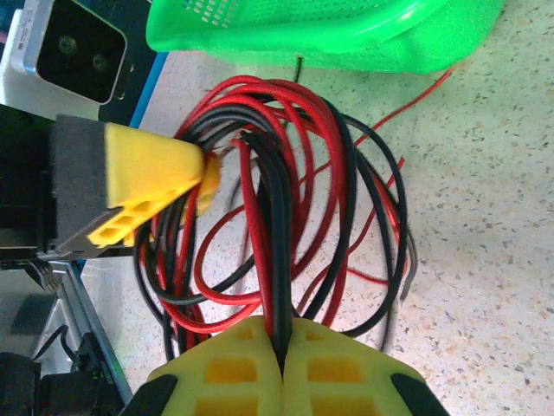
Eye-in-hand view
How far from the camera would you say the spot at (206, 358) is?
7.0 cm.

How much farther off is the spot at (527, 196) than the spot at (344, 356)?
10.5 cm.

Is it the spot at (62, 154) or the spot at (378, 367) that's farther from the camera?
The spot at (62, 154).

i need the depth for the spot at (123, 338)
43.4 cm.

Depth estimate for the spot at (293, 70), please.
33.4 cm.

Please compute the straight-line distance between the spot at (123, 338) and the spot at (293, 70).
38.5 cm.

